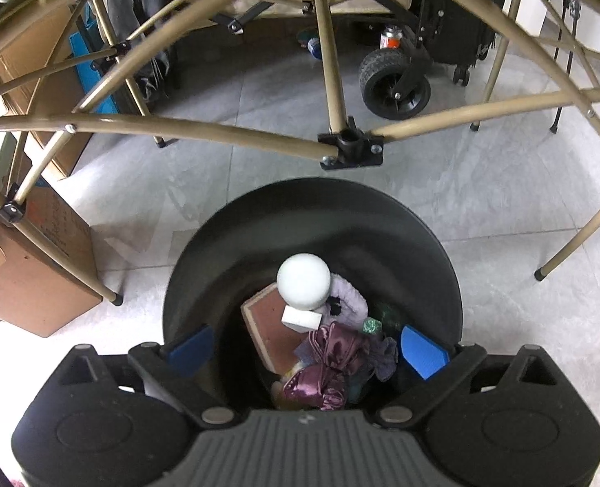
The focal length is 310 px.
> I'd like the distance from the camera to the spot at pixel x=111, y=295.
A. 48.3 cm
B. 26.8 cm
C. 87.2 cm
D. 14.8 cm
A.
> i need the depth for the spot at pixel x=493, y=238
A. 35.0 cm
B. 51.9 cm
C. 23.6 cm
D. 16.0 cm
B.
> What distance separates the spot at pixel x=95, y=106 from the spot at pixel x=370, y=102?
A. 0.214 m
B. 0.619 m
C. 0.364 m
B.
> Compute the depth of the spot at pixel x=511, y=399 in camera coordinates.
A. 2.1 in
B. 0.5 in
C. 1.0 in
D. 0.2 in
A.
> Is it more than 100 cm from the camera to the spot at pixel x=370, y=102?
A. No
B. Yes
A.
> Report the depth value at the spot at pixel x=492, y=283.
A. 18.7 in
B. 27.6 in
A.
